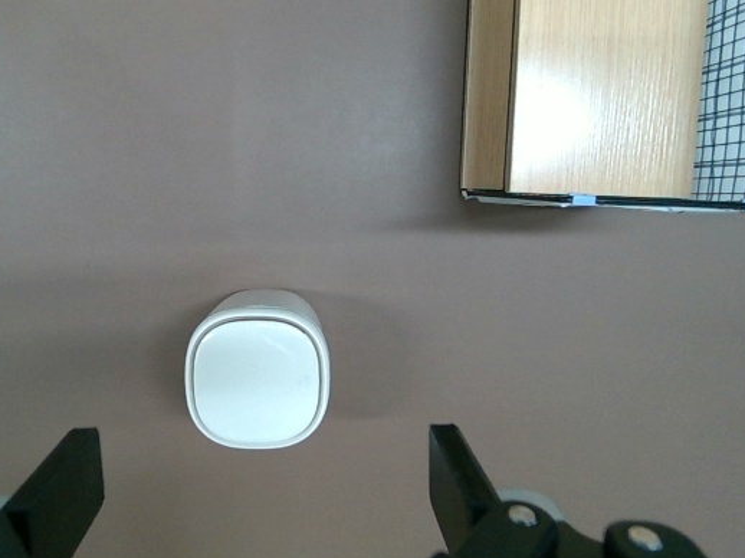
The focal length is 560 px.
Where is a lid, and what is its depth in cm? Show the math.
Location: (256, 381)
Edges: (189, 383), (325, 383)
Apparent size = 325 − 189 = 136 px
Physical size ≈ 12.6 cm
Depth = focal length × physical size / apparent size = 560 × 12.6 / 136 = 51.9 cm
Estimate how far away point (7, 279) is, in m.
0.643
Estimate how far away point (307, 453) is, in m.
0.657
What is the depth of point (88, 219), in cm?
63.7
